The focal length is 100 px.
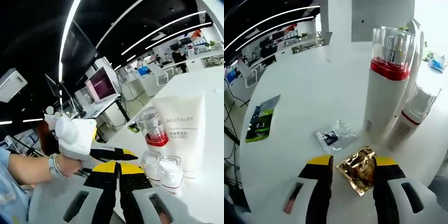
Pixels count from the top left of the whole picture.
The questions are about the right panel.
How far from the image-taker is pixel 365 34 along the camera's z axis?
7.445 feet

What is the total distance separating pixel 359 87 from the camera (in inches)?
10.74

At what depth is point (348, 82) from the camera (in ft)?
0.971

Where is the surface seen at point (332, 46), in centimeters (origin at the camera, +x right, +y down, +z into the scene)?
(-5.1, -61.5, 79.6)

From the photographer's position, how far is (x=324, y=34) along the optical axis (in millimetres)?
1775

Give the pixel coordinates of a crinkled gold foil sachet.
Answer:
(358, 174)

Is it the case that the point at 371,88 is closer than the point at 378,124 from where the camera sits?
Yes

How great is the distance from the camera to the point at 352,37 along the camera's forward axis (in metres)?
2.590

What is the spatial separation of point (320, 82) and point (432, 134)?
0.354 m

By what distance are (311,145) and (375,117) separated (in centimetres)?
12.0

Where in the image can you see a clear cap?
(415,113)

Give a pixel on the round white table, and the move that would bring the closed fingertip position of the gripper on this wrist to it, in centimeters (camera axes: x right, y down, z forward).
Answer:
(302,84), offset (-13.4, -14.4, 20.0)

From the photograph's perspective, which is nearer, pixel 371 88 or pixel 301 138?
pixel 371 88

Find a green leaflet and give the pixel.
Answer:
(260, 123)

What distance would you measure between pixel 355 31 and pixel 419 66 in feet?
11.435

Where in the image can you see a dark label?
[335,138]

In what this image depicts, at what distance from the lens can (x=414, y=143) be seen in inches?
5.48

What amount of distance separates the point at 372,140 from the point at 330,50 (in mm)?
764

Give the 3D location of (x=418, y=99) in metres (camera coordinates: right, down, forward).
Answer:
(0.077, -0.012, 0.069)

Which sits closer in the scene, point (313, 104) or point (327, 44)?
point (313, 104)

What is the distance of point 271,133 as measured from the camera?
19.7 cm

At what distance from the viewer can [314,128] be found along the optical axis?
0.642 feet
